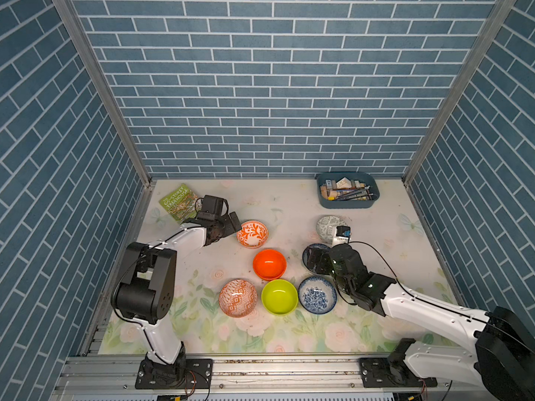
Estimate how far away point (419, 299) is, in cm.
53.8
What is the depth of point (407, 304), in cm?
54.8
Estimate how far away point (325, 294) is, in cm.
87.9
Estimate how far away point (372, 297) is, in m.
0.60
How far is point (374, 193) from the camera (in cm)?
114.1
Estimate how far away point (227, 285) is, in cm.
86.2
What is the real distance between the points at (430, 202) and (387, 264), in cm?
50.6
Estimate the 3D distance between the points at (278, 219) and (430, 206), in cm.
62.5
